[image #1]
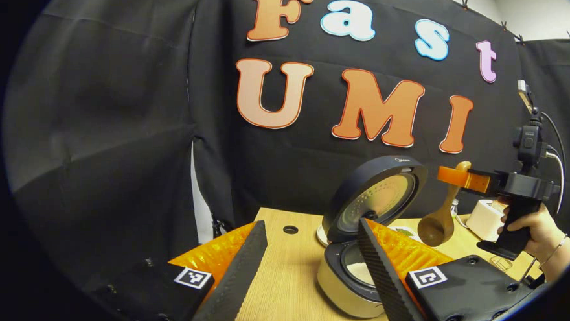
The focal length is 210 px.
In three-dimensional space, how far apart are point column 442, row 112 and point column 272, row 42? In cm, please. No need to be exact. 83 cm
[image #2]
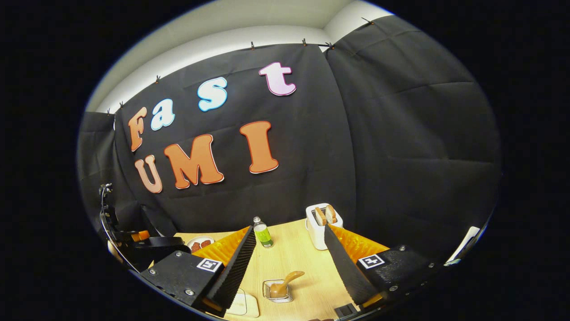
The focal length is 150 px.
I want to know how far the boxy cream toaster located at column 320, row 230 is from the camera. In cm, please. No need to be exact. 47 cm
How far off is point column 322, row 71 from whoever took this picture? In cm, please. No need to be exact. 75 cm
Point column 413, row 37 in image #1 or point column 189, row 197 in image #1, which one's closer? point column 413, row 37 in image #1
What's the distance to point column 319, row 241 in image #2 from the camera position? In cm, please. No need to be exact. 48 cm
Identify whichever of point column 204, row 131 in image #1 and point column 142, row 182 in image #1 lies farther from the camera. point column 204, row 131 in image #1
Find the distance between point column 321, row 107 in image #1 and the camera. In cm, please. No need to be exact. 78 cm
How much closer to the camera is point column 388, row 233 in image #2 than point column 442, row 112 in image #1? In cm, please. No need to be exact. 10 cm
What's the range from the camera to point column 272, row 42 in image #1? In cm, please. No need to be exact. 72 cm
